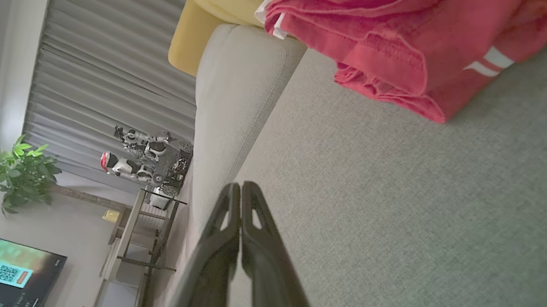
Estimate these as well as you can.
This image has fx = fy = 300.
From the lens, pixel x=97, y=287 is about 2.36 m away.
Looking at pixel x=32, y=167 and pixel x=406, y=224, the one further back is pixel x=32, y=167.
From where the picture was taken, pixel x=171, y=35 is about 3.49 m away.
The camera sees pixel x=14, y=56 at a depth of 3.10 m.
The depth of pixel x=48, y=238 is 2.76 m.
Measured from the camera, pixel x=34, y=235 is 2.71 m away.
Measured point to point, pixel x=34, y=235 and pixel x=14, y=56 are 2.08 m apart.
